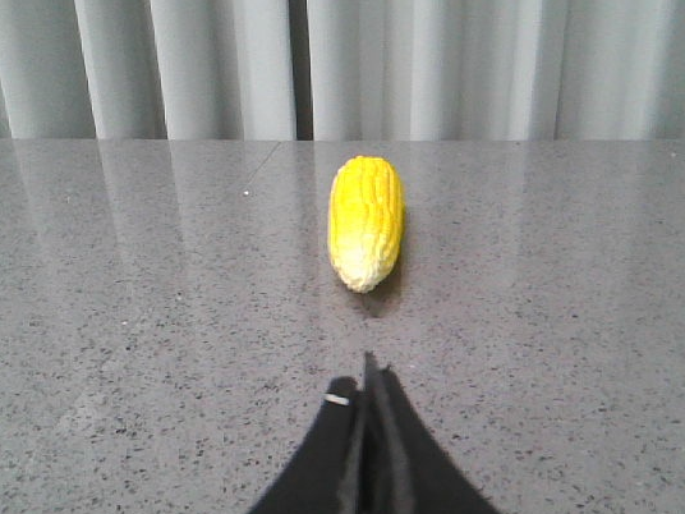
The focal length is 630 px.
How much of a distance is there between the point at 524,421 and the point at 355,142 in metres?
0.507

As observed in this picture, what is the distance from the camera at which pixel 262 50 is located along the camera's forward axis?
705 millimetres

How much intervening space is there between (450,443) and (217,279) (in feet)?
0.639

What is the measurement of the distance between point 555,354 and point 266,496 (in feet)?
0.830

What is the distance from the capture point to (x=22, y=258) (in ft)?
1.395

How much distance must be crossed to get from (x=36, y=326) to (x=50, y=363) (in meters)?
0.042

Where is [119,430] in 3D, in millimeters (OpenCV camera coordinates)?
(-91, 71, 261)

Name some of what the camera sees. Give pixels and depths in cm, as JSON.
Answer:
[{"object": "corn", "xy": [367, 220], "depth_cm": 36.8}]

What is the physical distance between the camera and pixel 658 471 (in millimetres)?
230

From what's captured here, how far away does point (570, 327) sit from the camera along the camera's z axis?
0.325 metres

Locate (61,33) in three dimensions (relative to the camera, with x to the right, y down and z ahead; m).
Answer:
(-0.322, -0.257, 0.734)

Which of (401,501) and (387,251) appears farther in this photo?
(387,251)

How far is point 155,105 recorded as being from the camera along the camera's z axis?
2.523 feet

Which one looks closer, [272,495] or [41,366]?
[272,495]

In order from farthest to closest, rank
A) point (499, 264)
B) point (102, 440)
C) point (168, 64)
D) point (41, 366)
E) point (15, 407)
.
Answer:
point (168, 64) > point (499, 264) > point (41, 366) > point (15, 407) > point (102, 440)

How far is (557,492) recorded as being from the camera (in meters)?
0.222

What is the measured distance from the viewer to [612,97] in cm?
68.6

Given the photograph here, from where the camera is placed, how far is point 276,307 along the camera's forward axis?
0.355 metres
